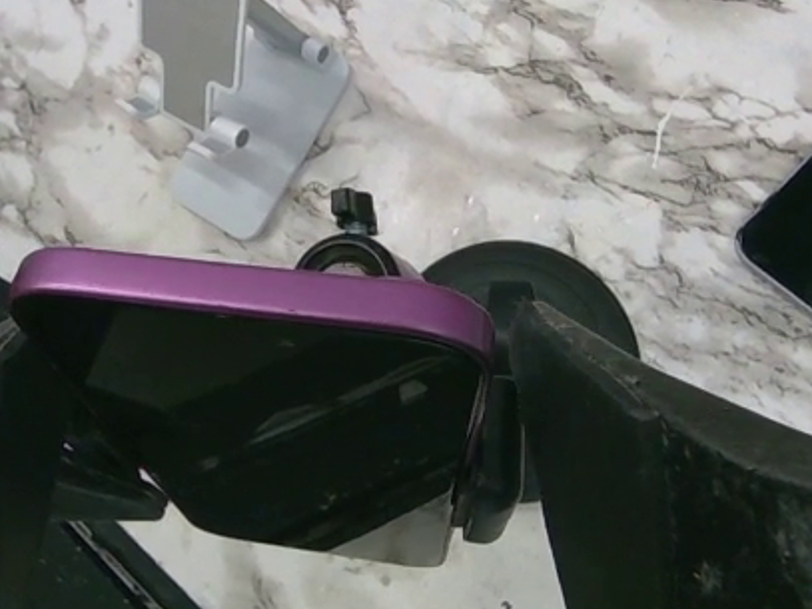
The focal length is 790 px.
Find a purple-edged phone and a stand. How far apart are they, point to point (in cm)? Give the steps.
Purple-edged phone: pixel (300, 410), depth ≈ 13.1 cm
Stand: pixel (256, 100), depth ≈ 41.8 cm
Difference in the image plane ≈ 10.1 cm
Depth difference = 41.8 - 13.1 = 28.7 cm
Total distance = √(difference in the image plane² + depth difference²) = √(10.1² + 28.7²) = 30.4 cm
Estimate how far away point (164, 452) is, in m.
0.151
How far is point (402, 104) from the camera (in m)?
0.397
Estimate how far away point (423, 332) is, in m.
0.108
